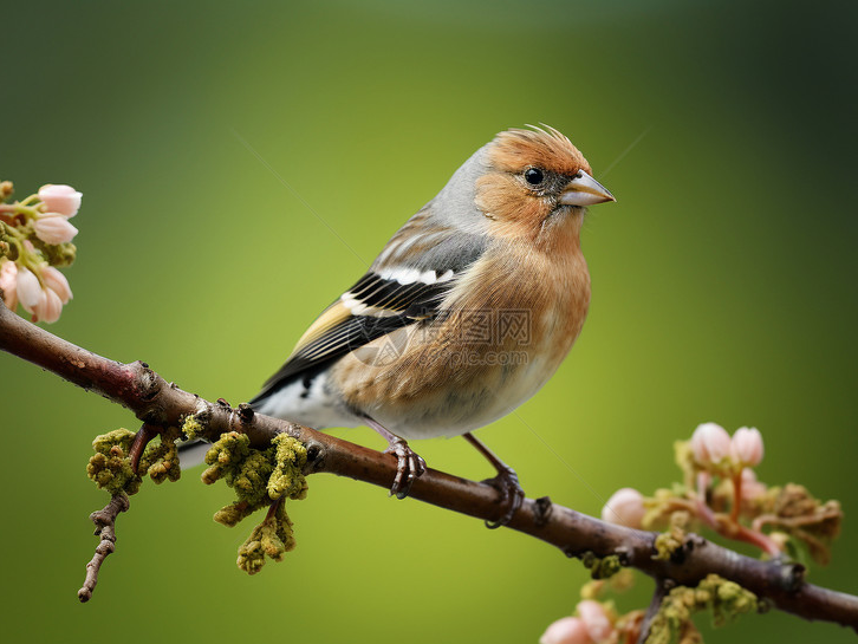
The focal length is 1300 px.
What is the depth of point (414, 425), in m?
0.302
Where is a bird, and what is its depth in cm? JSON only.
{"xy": [455, 310], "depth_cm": 30.0}
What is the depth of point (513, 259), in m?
0.304
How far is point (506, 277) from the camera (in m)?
0.302
